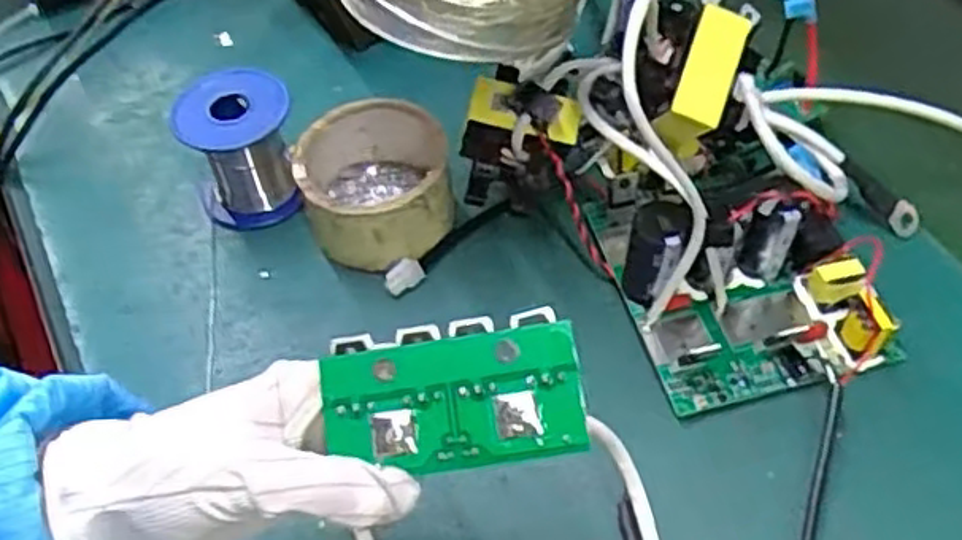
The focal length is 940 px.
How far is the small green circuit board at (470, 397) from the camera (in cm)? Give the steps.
Opposite edges: (324, 422), (582, 383)
Real size ≈ 9.2 cm
Apparent size = √((582 − 324)² + (422 − 383)²) = 261 px
Distance = focal length × real size / apparent size = 940 × 9.2 / 261 = 33.1 cm
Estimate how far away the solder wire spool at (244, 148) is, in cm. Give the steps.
Opposite edges: (236, 67), (236, 229)
Real size ≈ 9.4 cm
Apparent size = 229 − 67 = 162 px
Distance = focal length × real size / apparent size = 940 × 9.4 / 162 = 54.5 cm
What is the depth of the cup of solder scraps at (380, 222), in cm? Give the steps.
Opposite edges: (373, 97), (373, 272)
Real size ≈ 9.8 cm
Apparent size = 272 − 97 = 175 px
Distance = focal length × real size / apparent size = 940 × 9.8 / 175 = 52.6 cm
